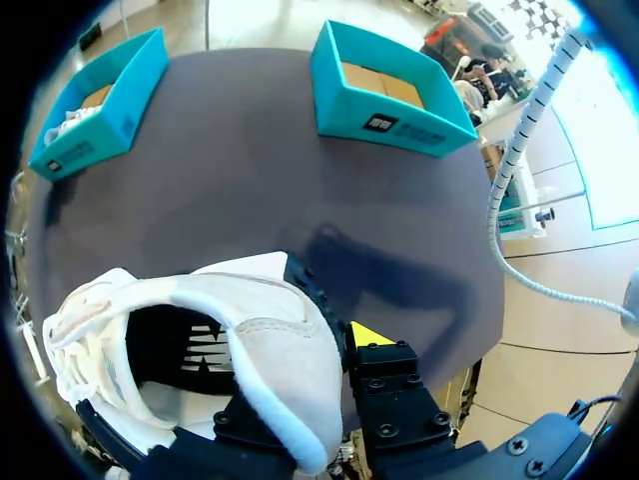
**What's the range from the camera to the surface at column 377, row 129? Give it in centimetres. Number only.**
37.2

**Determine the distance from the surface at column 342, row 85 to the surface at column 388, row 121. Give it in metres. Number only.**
0.131

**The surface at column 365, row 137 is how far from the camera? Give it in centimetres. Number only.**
40.3

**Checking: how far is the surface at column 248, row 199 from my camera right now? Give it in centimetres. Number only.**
32.4

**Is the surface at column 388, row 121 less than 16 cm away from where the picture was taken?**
No.

